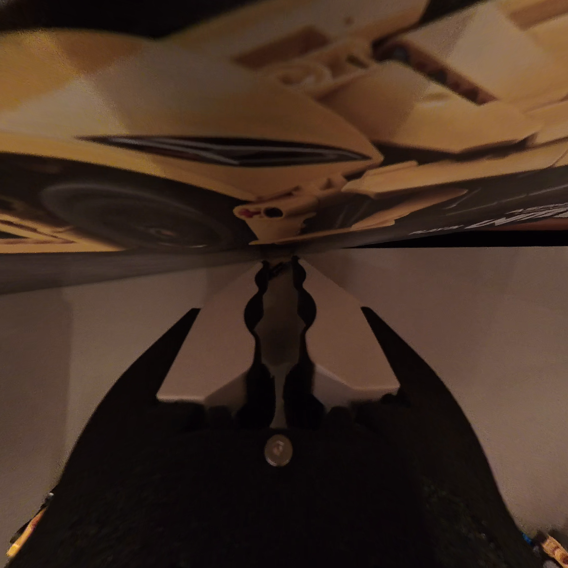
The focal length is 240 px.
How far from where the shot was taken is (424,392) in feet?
0.213

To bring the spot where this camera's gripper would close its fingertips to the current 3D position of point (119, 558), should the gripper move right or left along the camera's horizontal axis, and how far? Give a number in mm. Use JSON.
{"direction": "left", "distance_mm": 25}

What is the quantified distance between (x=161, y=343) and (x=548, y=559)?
24.9 centimetres

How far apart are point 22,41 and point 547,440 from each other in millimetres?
271

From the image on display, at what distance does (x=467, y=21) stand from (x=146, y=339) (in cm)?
17.6

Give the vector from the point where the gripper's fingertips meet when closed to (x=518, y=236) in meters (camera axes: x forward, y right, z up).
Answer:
(0.013, 0.163, 0.018)

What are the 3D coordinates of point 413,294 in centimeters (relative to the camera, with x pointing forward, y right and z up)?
(16.0, 8.7, -0.7)

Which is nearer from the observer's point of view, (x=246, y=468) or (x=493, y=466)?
(x=246, y=468)

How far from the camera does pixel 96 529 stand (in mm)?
40

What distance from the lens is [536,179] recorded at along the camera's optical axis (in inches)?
3.27

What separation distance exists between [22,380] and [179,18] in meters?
0.209

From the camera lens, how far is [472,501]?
45mm

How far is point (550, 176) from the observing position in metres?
0.082

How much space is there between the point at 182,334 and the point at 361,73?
0.269 ft

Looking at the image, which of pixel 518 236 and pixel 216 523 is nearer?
pixel 216 523

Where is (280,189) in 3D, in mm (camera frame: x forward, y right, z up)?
(63, -1, 25)

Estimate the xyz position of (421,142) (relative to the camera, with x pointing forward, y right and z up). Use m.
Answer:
(0.052, 0.030, 0.031)

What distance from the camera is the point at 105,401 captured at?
62mm

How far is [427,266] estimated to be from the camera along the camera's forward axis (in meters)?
0.161

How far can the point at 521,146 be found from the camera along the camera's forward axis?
6.1 cm

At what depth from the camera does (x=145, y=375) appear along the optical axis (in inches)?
2.72

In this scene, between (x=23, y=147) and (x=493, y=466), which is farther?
(x=493, y=466)

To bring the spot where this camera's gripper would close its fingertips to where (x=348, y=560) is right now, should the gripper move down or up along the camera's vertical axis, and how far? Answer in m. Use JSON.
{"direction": "down", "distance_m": 0.058}

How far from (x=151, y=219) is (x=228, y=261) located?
7.4 centimetres

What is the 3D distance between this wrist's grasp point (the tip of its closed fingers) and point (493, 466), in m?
0.189
